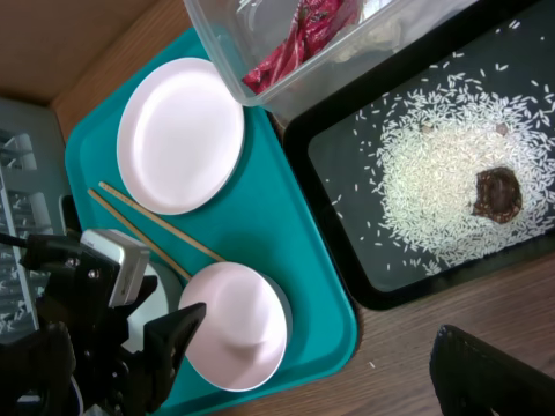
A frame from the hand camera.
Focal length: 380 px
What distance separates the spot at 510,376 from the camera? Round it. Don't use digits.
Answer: Seven centimetres
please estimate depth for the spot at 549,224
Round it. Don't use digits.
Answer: Thirty centimetres
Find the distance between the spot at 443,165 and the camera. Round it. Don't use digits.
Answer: Thirty-three centimetres
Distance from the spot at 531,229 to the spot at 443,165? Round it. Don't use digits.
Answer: Eight centimetres
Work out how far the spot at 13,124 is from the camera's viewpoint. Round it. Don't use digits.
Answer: Forty-nine centimetres
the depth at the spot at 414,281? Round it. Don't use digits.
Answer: Thirty-three centimetres
